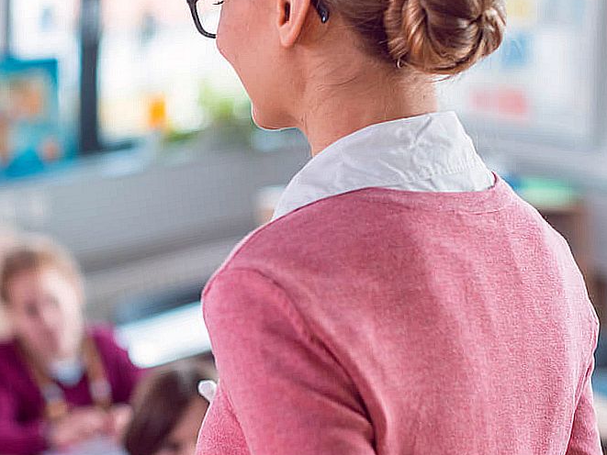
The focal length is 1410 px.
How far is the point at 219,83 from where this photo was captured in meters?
6.27

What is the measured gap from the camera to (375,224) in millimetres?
844

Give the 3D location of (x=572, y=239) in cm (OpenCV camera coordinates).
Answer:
(97, 5, 523)

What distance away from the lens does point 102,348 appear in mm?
3614

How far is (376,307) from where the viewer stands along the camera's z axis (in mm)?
818

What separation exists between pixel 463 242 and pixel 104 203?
5059 millimetres

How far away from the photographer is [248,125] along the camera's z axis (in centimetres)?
613

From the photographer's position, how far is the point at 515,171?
19.0 ft

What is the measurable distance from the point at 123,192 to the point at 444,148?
16.6 feet

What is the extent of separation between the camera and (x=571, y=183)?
541cm

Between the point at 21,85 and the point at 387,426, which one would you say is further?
the point at 21,85

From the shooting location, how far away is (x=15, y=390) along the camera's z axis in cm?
338

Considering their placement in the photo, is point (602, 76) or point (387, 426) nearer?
point (387, 426)

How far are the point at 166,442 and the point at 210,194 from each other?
12.3ft

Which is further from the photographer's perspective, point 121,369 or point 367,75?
point 121,369

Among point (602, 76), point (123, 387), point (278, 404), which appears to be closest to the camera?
point (278, 404)

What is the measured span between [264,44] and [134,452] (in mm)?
1654

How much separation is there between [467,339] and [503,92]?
516 centimetres

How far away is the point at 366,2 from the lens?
0.87 meters

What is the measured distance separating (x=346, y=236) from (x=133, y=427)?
1.68 metres

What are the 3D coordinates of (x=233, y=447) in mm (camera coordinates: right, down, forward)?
(-43, 136, 864)

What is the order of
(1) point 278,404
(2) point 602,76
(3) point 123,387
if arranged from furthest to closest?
(2) point 602,76 → (3) point 123,387 → (1) point 278,404

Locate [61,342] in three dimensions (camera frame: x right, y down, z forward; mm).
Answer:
(-602, 286, 3474)
